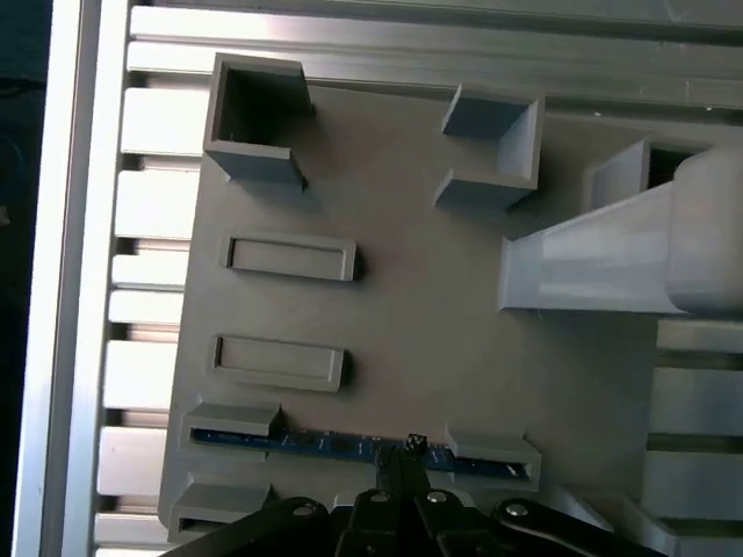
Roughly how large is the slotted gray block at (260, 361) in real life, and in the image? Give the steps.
True size ~ 5.4 cm
Opposite edges: (214, 356), (341, 371)
Size in the image = sqrt((341 - 214)**2 + (371 - 356)**2) = 128 px
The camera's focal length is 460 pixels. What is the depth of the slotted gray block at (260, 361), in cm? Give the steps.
Depth = focal length * true size / size in the image = 460 * 5.4 / 128 = 19.4 cm
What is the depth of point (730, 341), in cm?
21.9
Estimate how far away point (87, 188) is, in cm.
21.3
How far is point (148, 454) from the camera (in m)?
0.208
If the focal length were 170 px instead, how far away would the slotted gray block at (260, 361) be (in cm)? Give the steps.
Depth = focal length * true size / size in the image = 170 * 5.4 / 128 = 7.2 cm
